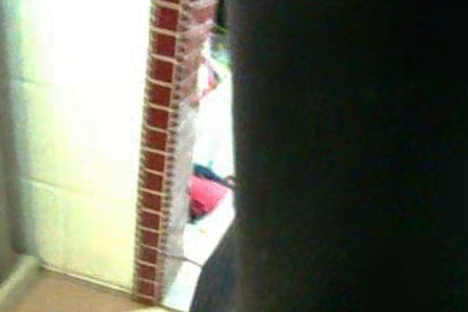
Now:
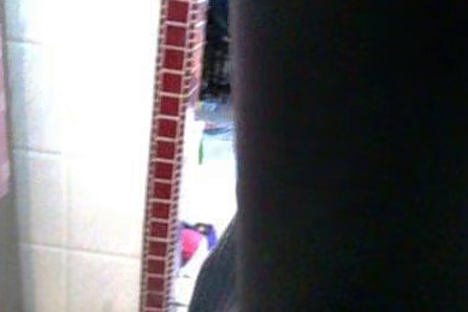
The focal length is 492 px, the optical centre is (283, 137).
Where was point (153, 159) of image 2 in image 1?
[147, 104]
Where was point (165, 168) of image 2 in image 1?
[160, 115]
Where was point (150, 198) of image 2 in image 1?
[144, 146]
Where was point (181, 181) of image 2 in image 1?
[177, 131]
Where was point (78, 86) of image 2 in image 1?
[71, 13]
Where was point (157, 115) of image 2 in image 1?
[152, 54]
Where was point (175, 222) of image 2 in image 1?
[170, 175]
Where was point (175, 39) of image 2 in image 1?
out of view
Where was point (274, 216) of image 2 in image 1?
on the gripper
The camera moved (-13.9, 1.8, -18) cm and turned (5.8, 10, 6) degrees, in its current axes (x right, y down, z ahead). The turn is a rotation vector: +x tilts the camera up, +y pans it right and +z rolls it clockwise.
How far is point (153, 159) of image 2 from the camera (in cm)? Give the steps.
Match in image 1: (147, 104)
Lens distortion: small
Without the rotation = (147, 104) rotated by (-5.8, -10, -6) degrees = (49, 173)
Disparity in x = 49 - 153 = -104 px
Pixels from centre = 49 - 283 = -234 px
Depth = (focal length * move right - pixels from centre * move ahead) / disparity = (492 * (-13.9) - (-234) * (-18)) / (-104) = (-6838.8 - 4212) / (-104) = -11050.8 / (-104) = 106.3 cm
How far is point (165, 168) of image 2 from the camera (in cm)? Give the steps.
Match in image 1: (160, 115)
Lens distortion: small
Without the rotation = (160, 115) rotated by (-5.8, -10, -6) degrees = (64, 184)
Disparity in x = 64 - 165 = -101 px
Pixels from centre = 64 - 283 = -219 px
Depth = (focal length * move right - pixels from centre * move ahead) / disparity = (492 * (-13.9) - (-219) * (-18)) / (-101) = (-6838.8 - 3942) / (-101) = -10780.8 / (-101) = 106.7 cm
